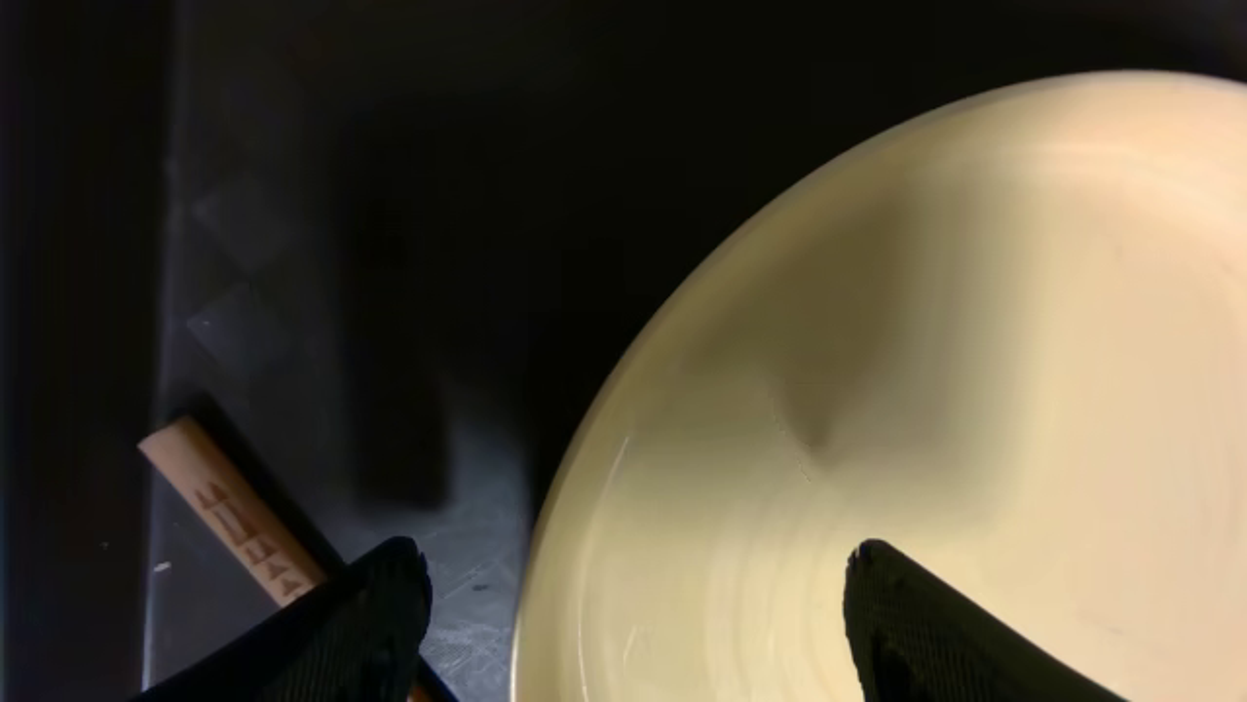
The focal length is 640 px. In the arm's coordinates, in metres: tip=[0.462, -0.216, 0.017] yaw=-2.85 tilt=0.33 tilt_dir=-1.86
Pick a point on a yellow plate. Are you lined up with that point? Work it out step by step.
Yellow plate: pixel (932, 373)
Where the gripper would land: (608, 534)
Error right in the picture: about 0.057 m
Error up in the picture: about 0.027 m
Picture right, in the arm's axes = (cos(yaw), sin(yaw)) = (cos(-2.85), sin(-2.85)) = (-0.958, -0.287)
Picture up, in the arm's axes = (-sin(yaw), cos(yaw)) = (0.287, -0.958)
Move = error right * picture right + error up * picture up = 0.057 * (-0.958, -0.287) + 0.027 * (0.287, -0.958) = (-0.047, -0.042) m
Target = tip + move = (0.462, -0.216) + (-0.047, -0.042) = (0.415, -0.258) m
Distance to move = sqrt((-0.047)^2 + (-0.042)^2) = 0.063 m
Lined up (within 0.02 m)? 0.063 >= 0.02, so no
